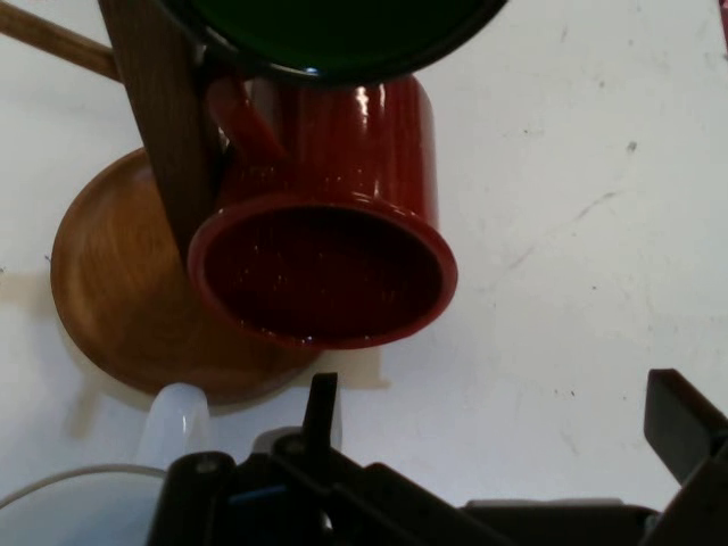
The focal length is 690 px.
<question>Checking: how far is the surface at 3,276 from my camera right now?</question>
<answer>About 34.2 centimetres</answer>
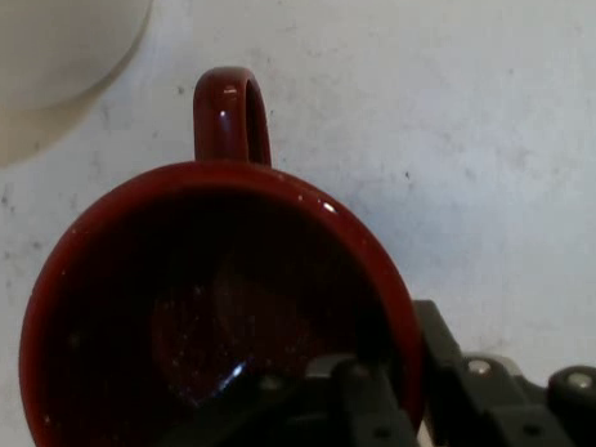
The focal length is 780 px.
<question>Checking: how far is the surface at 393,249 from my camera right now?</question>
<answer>About 27.6 centimetres</answer>
